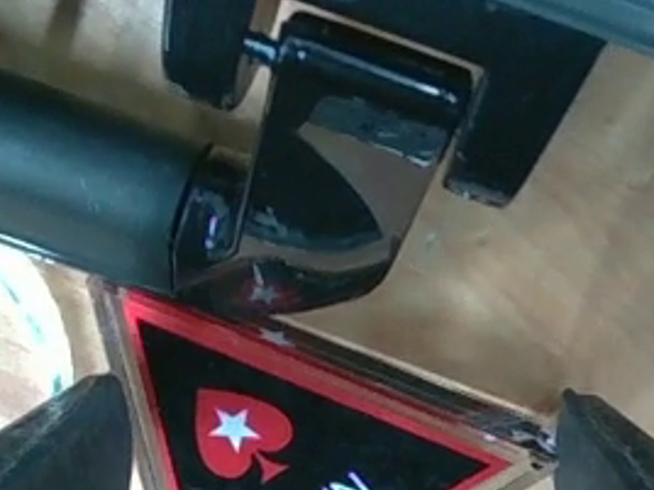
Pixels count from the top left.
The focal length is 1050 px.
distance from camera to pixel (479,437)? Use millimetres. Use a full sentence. The depth of pixel (479,437) is 137 mm.
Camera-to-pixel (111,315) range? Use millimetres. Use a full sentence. Pixel (111,315) has a depth from the camera of 143 mm.
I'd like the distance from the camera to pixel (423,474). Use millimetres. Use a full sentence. In this image, the depth of pixel (423,474) is roughly 139 mm.
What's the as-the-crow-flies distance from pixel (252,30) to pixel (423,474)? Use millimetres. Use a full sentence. distance from pixel (252,30) to pixel (423,474) is roughly 72 mm
